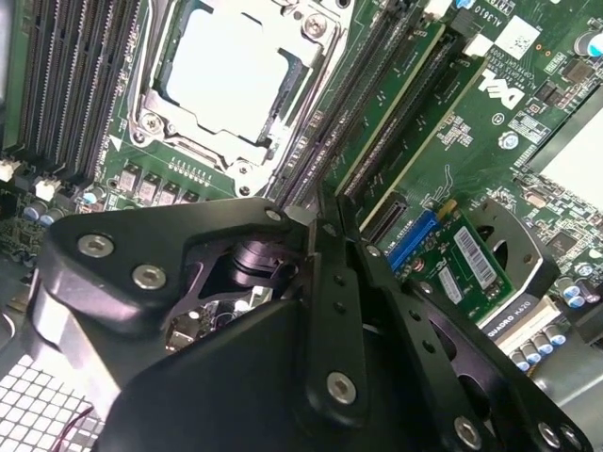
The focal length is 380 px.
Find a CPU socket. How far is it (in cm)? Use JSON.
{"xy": [239, 71], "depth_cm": 15.3}
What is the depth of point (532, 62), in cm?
14.9
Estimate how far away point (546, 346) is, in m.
0.215
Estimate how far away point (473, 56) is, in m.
0.131
